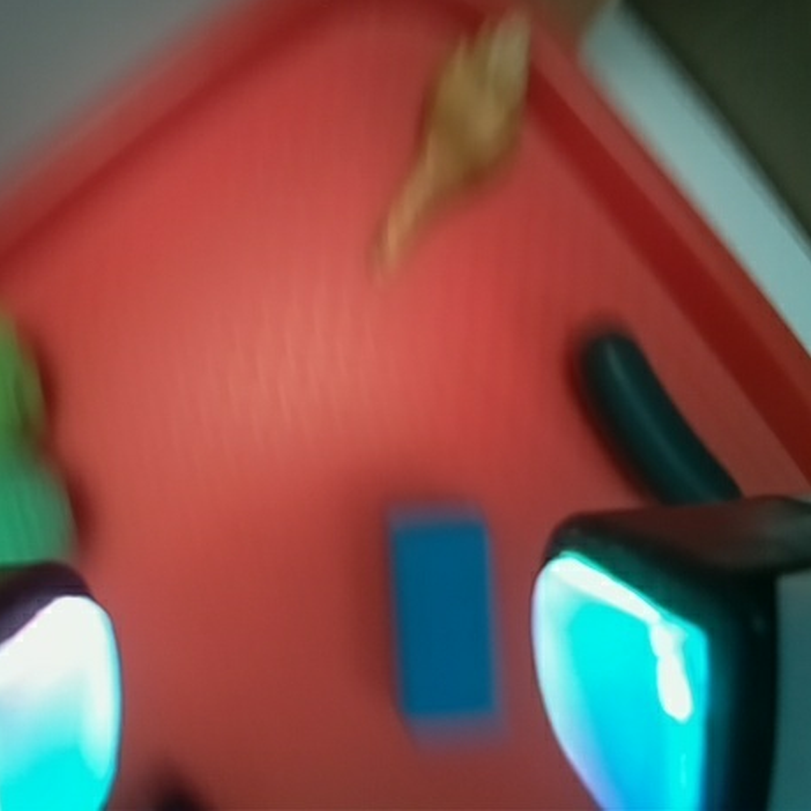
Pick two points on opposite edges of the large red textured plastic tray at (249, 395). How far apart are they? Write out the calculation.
Physical size ~ 23.7 cm
Opposite edges: (124, 668), (630, 138)
Size in pixels = sqrt((630 - 124)**2 + (668 - 138)**2) = 733 px
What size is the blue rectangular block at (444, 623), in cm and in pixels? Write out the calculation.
Physical size ~ 6.7 cm
Opposite edges: (438, 511), (450, 726)
Size in pixels = sqrt((450 - 438)**2 + (726 - 511)**2) = 215 px
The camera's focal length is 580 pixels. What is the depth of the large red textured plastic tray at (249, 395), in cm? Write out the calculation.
Distance from the camera = focal length * physical size / size in pixels = 580 * 23.7 / 733 = 18.8 cm
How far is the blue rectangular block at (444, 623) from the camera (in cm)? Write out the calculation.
Distance from the camera = focal length * physical size / size in pixels = 580 * 6.7 / 215 = 18.1 cm
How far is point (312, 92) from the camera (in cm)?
19.7
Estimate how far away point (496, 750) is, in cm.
18.6
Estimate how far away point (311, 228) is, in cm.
19.4
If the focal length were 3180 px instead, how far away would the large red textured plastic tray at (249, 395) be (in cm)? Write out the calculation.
Distance from the camera = focal length * physical size / size in pixels = 3180 * 23.7 / 733 = 102.8 cm
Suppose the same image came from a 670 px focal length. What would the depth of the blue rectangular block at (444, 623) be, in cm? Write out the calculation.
Distance from the camera = focal length * physical size / size in pixels = 670 * 6.7 / 215 = 20.9 cm
